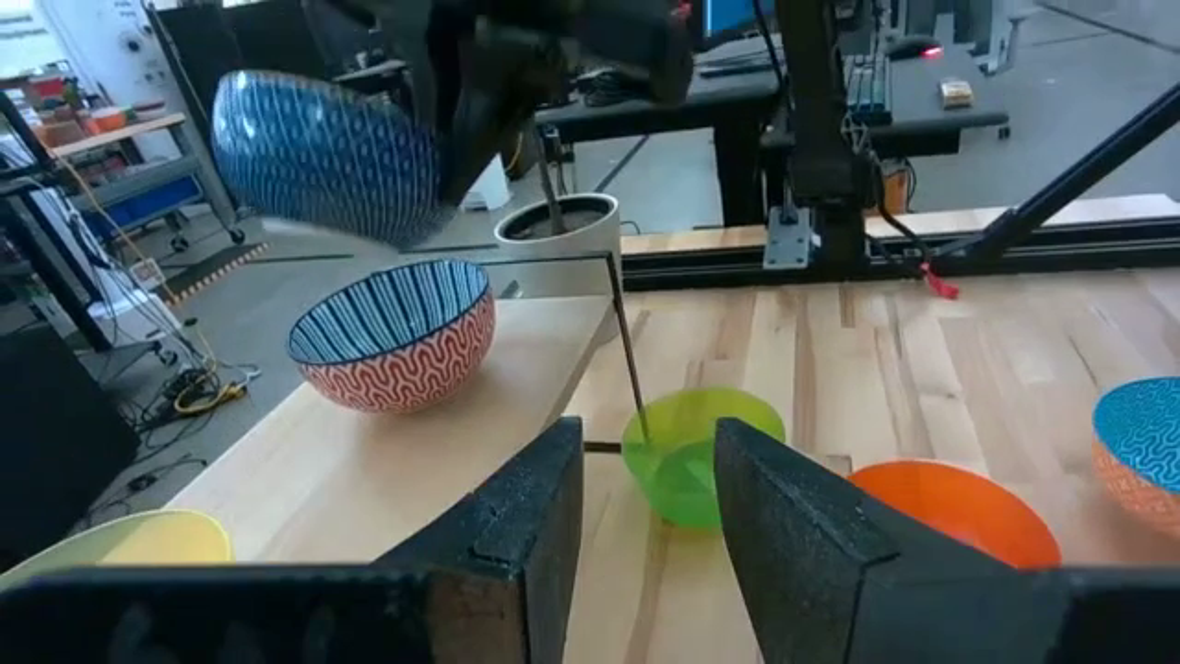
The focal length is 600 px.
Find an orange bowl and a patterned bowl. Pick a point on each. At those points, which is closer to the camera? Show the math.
Orange bowl: pixel (935, 491), depth: about 36.7 cm
Patterned bowl: pixel (408, 367), depth: about 30.4 cm
Depths: 30.4 < 36.7
Closer: patterned bowl
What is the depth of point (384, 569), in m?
0.036
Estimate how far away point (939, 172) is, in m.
2.881
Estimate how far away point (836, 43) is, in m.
0.513
